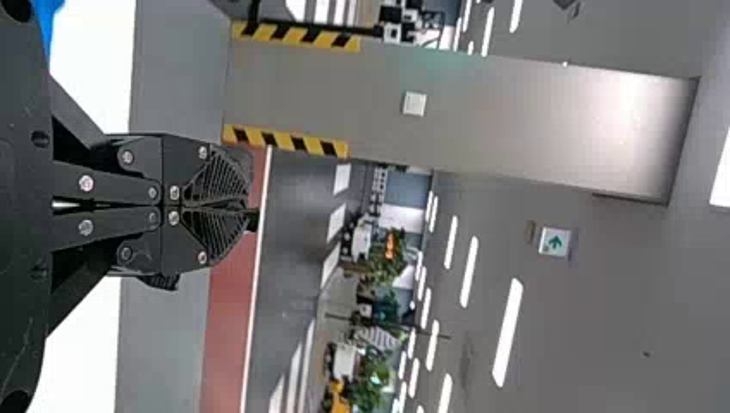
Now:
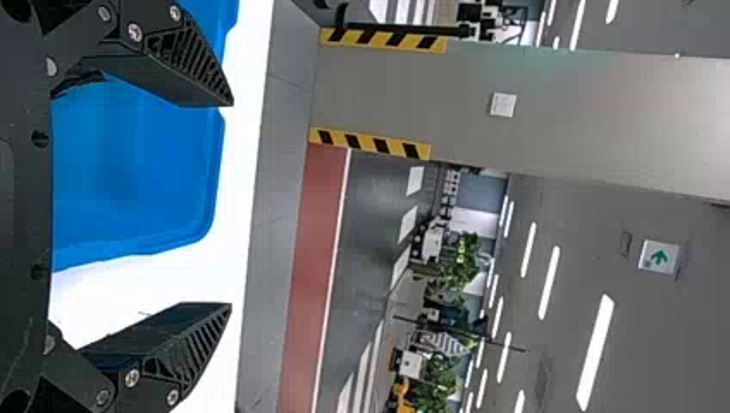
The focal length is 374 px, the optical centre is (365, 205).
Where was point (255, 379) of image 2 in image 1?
[171, 393]
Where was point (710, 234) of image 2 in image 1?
[592, 221]
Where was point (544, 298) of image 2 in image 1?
[466, 287]
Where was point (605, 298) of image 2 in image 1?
[515, 282]
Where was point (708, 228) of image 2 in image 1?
[591, 215]
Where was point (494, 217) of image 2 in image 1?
[421, 212]
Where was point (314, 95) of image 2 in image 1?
[227, 91]
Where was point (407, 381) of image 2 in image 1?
[341, 378]
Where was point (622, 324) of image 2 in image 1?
[529, 305]
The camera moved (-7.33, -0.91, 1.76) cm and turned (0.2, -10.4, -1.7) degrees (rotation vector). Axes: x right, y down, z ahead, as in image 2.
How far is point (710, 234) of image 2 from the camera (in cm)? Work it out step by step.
Match in image 1: (592, 221)
Lens distortion: small
With the camera's turn undone = (592, 221) rotated by (-0.2, 10.4, 1.7) degrees = (697, 234)
Parallax in x = 697 − 710 = -13 px
Pixels from centre = 697 − 365 = 332 px
Depth = (focal length × move right − pixels from centre × move ahead) ÷ parallax = (374 × (-7.33) − 332 × 1.76) ÷ (-13) = (-2741.42 − 584.32) ÷ (-13) = -3325.74 ÷ (-13) = 255.8 cm
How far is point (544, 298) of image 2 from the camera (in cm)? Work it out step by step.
Match in image 1: (466, 287)
Lens distortion: small
With the camera's turn undone = (466, 287) rotated by (-0.2, 10.4, 1.7) degrees = (541, 298)
Parallax in x = 541 − 544 = -3 px, too small to triangulate
Estimated depth ≈ 623.6 cm
